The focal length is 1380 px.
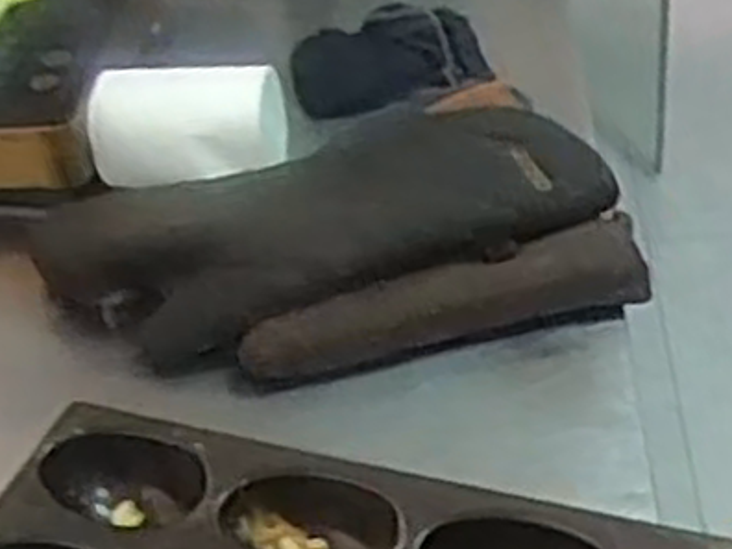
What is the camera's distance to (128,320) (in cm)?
76.1

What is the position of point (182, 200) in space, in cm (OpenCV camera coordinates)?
(-10.6, -4.3, 79.4)

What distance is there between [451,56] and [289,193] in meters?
0.203

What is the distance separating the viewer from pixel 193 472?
2.120 ft

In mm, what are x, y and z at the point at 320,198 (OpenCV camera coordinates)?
(-26, -43, 779)

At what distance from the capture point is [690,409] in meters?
1.750

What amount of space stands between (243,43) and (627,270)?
0.343 meters

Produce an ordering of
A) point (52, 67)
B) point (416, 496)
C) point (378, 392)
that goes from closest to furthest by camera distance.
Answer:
1. point (416, 496)
2. point (378, 392)
3. point (52, 67)

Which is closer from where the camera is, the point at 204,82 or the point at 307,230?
the point at 307,230

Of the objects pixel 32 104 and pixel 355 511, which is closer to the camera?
pixel 355 511

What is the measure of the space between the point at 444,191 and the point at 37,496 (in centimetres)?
29.3

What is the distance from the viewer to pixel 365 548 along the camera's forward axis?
65.6 cm

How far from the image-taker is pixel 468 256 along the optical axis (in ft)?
2.566

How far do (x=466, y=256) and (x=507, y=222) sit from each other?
0.030m

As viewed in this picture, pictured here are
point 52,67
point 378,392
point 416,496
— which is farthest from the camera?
point 52,67

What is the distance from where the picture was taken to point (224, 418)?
75.1 centimetres

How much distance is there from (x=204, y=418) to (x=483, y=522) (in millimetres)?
187

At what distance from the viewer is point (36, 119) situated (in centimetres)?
81.4

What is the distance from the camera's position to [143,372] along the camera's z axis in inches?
29.80

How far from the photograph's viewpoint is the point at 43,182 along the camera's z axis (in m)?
0.829

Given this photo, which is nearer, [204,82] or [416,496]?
[416,496]

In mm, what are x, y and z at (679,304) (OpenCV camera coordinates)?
(422, 40, 1863)

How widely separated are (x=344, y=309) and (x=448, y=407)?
0.078m
